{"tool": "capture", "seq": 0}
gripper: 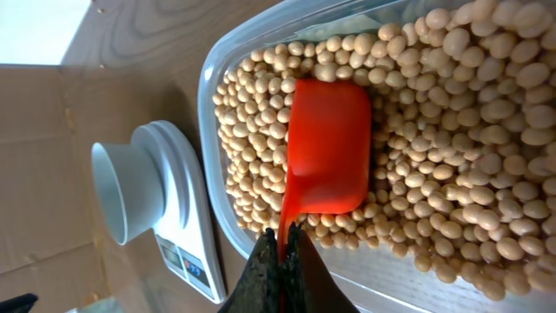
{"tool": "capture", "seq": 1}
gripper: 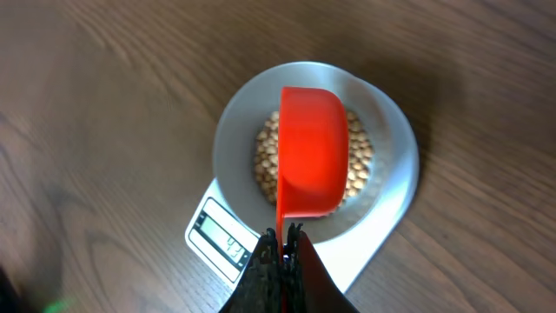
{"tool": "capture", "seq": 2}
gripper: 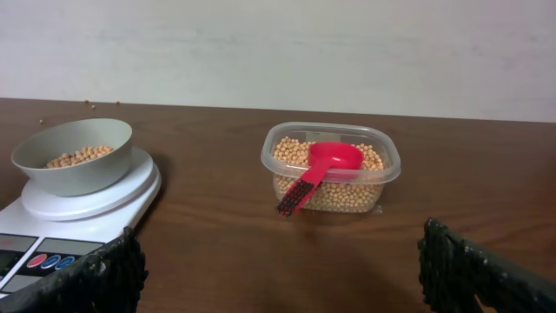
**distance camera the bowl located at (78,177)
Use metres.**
About 0.286 meters.

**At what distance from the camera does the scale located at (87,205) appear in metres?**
About 0.301 meters.

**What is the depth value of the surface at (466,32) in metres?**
About 0.513 meters.

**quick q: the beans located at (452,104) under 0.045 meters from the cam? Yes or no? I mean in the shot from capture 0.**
No.

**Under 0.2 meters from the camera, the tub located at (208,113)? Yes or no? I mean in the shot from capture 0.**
Yes.

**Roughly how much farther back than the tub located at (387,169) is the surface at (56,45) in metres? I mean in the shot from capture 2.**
About 0.288 meters.

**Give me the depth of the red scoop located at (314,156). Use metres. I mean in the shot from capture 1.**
About 0.100 meters.

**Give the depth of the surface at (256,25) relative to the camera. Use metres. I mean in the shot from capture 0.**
About 0.116 meters.

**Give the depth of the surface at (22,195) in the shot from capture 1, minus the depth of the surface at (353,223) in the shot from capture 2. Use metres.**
0.090 meters.

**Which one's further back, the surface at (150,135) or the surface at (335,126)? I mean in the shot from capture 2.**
The surface at (150,135).

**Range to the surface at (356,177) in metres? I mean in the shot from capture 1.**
About 0.204 meters.

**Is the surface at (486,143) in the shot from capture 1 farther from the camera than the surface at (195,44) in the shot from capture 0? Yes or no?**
No.

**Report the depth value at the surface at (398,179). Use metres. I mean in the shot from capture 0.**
About 0.110 meters.

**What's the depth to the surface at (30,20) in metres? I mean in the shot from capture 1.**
About 0.446 meters.

